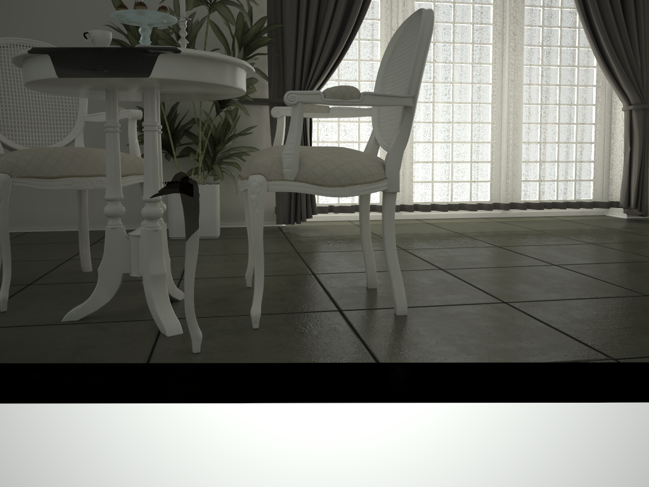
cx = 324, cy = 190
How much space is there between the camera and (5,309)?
6.31 feet

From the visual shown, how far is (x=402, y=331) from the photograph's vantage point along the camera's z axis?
67.1 inches

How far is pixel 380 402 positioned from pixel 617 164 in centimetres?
415

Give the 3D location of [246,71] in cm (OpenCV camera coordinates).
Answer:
(-26, -39, 184)

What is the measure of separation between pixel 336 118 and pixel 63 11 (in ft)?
6.94

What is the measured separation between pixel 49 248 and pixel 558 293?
2.76 m

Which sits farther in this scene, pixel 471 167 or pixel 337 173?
pixel 471 167

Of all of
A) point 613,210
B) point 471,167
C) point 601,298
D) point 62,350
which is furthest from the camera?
point 613,210

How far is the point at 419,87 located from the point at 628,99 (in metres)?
3.46

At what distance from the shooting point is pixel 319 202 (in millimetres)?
4331

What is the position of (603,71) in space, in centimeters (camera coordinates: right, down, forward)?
(226, -96, 454)

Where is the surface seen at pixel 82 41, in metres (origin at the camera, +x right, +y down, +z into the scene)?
(-1.75, -1.07, 4.03)

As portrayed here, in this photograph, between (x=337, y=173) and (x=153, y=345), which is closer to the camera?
(x=153, y=345)

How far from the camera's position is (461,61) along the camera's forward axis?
14.6ft

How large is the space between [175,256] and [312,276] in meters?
0.91

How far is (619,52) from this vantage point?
4.43 m

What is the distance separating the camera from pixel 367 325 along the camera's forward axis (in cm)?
176

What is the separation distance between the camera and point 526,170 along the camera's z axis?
4560 mm

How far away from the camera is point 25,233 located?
3.96 m

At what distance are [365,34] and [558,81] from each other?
5.44ft

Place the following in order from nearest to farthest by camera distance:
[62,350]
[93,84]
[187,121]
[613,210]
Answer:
1. [62,350]
2. [93,84]
3. [187,121]
4. [613,210]

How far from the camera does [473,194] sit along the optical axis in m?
4.49

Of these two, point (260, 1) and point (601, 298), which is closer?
point (601, 298)
